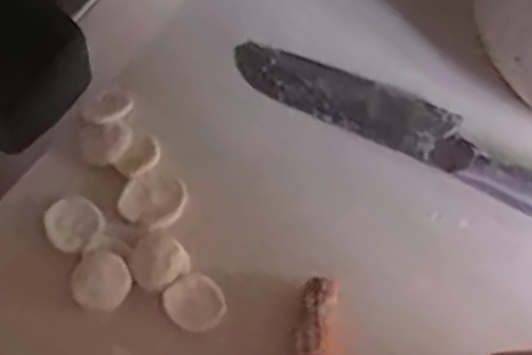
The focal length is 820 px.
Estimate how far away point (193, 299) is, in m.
0.53
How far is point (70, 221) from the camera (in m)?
0.55
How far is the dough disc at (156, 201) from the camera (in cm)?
55.8
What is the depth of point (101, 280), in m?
0.54
